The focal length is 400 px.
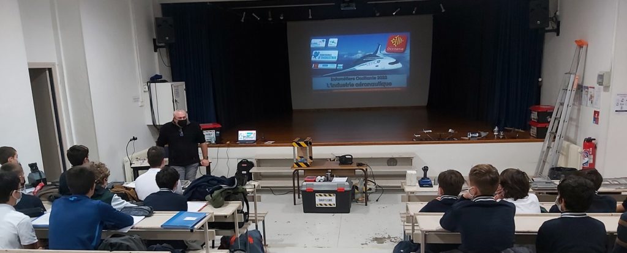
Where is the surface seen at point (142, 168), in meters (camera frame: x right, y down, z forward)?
(-2.21, 0.55, 5.20)

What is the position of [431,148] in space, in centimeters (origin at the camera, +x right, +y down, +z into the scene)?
(174, 32, 593)

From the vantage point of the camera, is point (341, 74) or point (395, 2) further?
point (341, 74)

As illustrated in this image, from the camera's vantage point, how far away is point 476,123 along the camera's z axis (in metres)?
7.98

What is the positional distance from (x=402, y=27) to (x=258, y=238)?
8.65 m

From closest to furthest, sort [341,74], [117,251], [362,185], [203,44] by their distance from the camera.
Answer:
[117,251]
[362,185]
[203,44]
[341,74]

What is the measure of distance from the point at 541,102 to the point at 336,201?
4.11m

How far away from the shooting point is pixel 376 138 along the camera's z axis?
21.0ft

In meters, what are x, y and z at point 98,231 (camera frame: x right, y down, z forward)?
(-1.25, 0.61, 2.34)

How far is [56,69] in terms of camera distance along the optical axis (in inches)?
195

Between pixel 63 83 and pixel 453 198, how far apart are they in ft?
15.7

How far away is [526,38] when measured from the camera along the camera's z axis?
6.39 metres

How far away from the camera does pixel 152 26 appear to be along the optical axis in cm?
657

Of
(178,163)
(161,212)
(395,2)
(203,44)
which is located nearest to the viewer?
(161,212)

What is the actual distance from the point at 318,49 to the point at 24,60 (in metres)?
7.57

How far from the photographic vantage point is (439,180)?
270 cm

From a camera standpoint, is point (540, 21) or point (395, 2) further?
point (395, 2)

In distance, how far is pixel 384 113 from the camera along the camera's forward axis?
10055 millimetres

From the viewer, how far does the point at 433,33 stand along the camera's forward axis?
1084 centimetres

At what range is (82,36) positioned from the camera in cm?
495

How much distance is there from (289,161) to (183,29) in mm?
2955

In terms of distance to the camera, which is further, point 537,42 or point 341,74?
point 341,74

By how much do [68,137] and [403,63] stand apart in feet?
25.6
